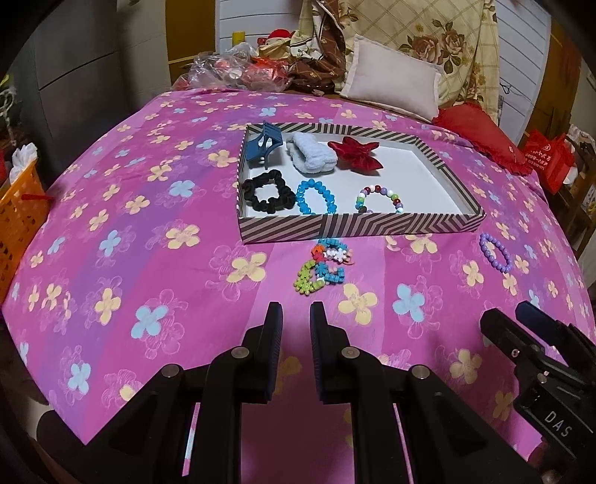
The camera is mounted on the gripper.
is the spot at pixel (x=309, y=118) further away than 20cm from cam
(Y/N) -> Y
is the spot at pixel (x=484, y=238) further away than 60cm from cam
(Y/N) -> N
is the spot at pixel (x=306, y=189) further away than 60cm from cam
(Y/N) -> N
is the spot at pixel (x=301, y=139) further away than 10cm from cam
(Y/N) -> Y
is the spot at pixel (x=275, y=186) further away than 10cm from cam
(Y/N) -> Y
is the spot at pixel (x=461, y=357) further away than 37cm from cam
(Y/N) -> N
